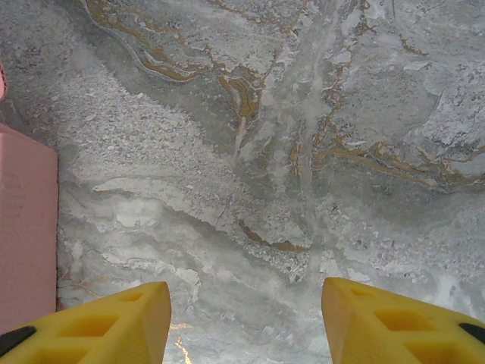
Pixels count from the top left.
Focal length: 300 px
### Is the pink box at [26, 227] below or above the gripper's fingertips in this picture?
above

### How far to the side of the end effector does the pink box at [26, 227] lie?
left: 98 millimetres

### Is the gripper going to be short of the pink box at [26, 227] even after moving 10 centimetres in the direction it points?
no

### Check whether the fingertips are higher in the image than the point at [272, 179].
no

